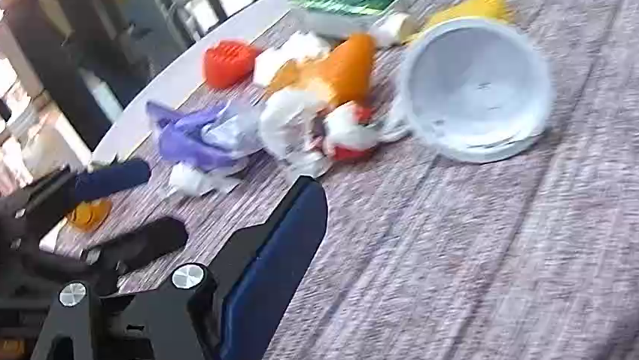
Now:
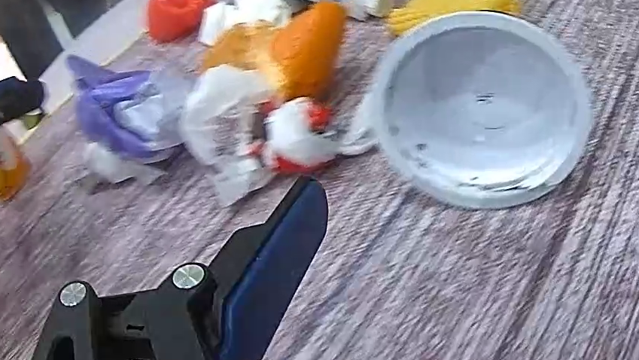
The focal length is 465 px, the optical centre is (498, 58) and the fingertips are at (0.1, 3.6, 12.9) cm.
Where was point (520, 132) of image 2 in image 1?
[511, 106]
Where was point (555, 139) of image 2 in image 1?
[535, 106]
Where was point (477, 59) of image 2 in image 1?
[473, 56]
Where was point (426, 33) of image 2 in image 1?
[430, 37]
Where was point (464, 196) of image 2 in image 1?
[473, 154]
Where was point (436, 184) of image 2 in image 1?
[452, 148]
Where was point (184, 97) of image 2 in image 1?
[257, 115]
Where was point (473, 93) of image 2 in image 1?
[474, 83]
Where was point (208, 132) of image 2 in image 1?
[281, 136]
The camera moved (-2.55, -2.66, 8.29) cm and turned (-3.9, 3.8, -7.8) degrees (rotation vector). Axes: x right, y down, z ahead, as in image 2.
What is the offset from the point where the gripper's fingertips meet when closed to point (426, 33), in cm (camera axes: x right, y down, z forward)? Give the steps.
Match in image 1: (430, 37)
Lens distortion: small
Corrected for the turn = (430, 37) rotated by (3.9, -3.8, 7.8) degrees = (403, -7)
Shift in y = -7 - 33 = -40 px
Pixels from centre = -7 - 58 = -65 px
Depth = (focal length * move down - pixels from centre * move ahead) / shift = (465 * (-2.66) - (-65) * 8.29) / (-40) = (-1236.9 - (-538.85)) / (-40) = -698.05 / (-40) = 17.5 cm
Right of the camera = (x - centre x) * depth / focal length = (426 - 498) * 17.5 / 465 = -2.7 cm
Down from the camera = (y - centre y) * depth / focal length = (33 - 58) * 17.5 / 465 = -0.9 cm
From the fingertips = (right, down, depth) - fingertips = (-2.7, -0.9, 17.5) - (0.1, 3.6, 12.9) = (-2.8, -4.5, 4.6) cm
If I closed now, would that point be between the fingertips? no
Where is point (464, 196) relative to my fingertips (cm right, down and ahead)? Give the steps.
Match in image 1: (473, 154)
Lens distortion: small
Corrected for the turn = (473, 154) rotated by (3.9, -3.8, 7.8) degrees = (432, 116)
Shift in y = 116 - 196 = -80 px
Pixels from centre = 116 - 58 = 58 px
Depth = (focal length * move down - pixels from centre * move ahead) / shift = (465 * (-2.66) - 58 * 8.29) / (-80) = (-1236.9 - 480.82) / (-80) = -1717.72 / (-80) = 21.5 cm
Right of the camera ~ -1.6 cm
Down from the camera ~ 6.6 cm
From the fingertips = (right, down, depth) - fingertips = (-1.6, 6.6, 21.5) - (0.1, 3.6, 12.9) = (-1.7, 3.0, 8.6) cm
If I closed now, would that point be between the fingertips? no
